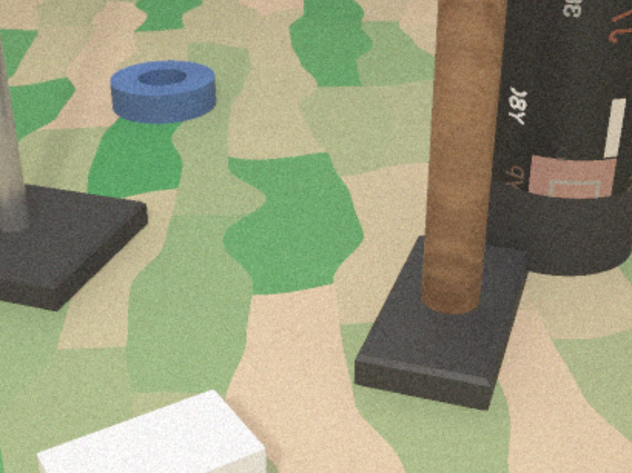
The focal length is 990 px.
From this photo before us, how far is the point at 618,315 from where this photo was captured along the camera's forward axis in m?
0.430

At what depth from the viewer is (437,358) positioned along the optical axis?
0.376 meters

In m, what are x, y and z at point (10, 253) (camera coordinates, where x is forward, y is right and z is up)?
(0.449, -0.140, -0.008)

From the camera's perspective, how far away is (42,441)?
14.03 inches

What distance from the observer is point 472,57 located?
13.87 inches

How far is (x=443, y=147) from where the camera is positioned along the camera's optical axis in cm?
37.2

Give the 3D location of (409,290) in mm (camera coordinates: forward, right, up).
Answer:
(420, 39, -23)

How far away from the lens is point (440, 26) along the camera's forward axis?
355 millimetres

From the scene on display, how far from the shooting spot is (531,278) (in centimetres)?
45.8

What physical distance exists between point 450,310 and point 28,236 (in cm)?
20.2

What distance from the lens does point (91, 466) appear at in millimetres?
292

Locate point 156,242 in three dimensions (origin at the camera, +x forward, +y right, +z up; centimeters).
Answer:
(48.9, -7.9, -0.3)

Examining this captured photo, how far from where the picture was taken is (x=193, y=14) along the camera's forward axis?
84.5cm
